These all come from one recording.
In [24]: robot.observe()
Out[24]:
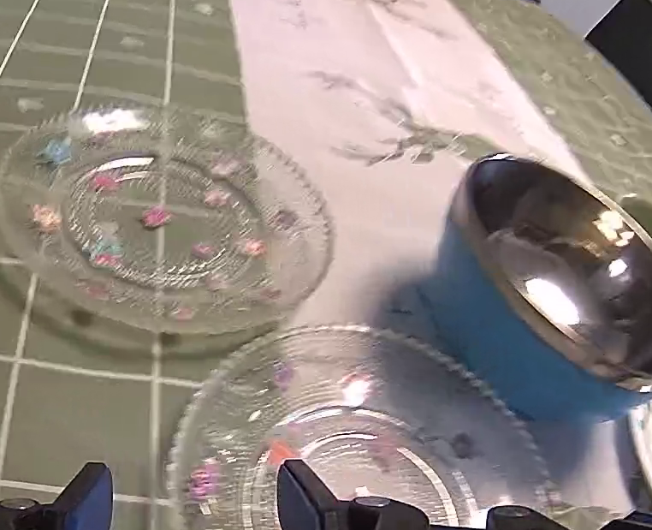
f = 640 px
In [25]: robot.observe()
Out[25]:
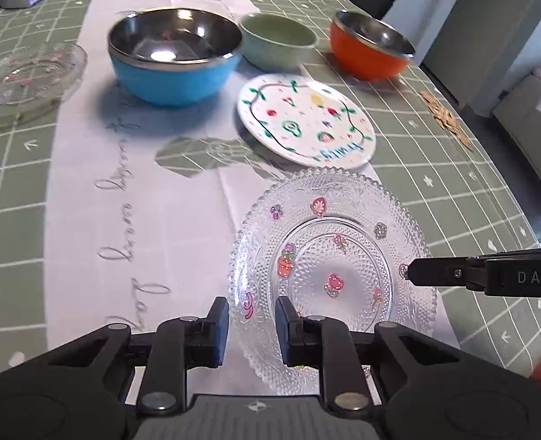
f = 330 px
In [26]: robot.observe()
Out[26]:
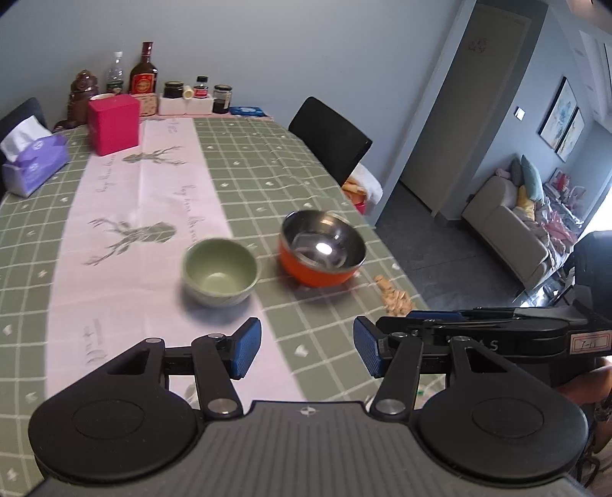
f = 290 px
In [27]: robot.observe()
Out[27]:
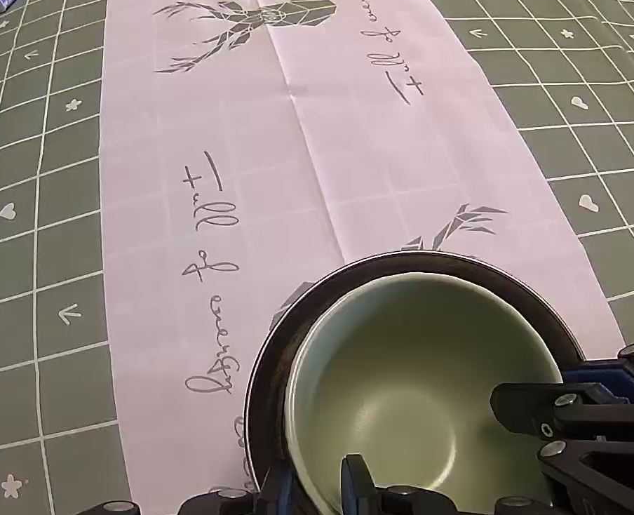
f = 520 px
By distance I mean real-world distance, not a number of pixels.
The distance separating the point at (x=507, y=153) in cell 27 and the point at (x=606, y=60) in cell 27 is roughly 190 mm.
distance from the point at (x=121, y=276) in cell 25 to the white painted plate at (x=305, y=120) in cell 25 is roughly 230 mm
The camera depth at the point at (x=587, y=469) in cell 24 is 266 mm.
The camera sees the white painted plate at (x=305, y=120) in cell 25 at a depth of 323 mm.
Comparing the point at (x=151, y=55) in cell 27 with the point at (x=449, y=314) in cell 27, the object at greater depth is the point at (x=151, y=55) in cell 27.
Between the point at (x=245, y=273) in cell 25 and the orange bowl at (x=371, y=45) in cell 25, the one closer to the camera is the point at (x=245, y=273) in cell 25.
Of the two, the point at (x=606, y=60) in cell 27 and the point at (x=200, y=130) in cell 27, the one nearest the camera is the point at (x=200, y=130) in cell 27.
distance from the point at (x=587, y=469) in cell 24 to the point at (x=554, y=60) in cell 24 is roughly 617 mm
